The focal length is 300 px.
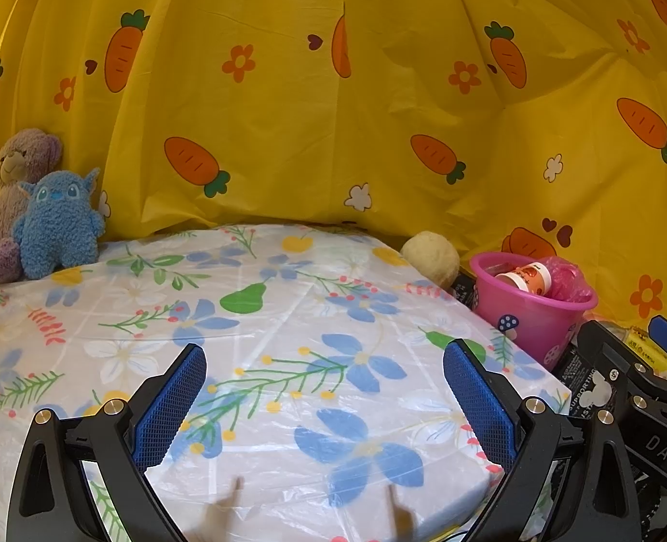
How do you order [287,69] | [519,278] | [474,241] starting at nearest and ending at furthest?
[519,278] < [287,69] < [474,241]

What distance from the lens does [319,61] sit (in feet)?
1.38

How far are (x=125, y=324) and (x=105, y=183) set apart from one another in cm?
31.3

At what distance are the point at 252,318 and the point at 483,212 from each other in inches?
25.78

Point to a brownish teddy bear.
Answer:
(6,189)

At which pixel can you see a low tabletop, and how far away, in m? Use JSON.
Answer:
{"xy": [256, 343], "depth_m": 0.312}

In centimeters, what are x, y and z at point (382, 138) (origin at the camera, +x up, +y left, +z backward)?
(29.3, -11.0, -59.9)

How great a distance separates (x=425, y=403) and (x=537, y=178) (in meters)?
0.59

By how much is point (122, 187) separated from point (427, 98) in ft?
2.23

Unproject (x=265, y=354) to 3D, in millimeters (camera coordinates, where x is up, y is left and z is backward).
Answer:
(-88, 72, -296)

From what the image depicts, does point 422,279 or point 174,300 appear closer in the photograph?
point 174,300

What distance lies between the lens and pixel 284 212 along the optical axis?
23.56 inches

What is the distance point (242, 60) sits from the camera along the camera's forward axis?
0.45m

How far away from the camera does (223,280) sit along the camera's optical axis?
43.1 cm

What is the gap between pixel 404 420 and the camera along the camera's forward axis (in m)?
0.24

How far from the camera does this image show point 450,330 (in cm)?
37.5

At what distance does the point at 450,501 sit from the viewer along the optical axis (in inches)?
6.24

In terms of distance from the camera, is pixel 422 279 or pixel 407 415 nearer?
pixel 407 415

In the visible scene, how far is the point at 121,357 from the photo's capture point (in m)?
0.24

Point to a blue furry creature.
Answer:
(56,223)
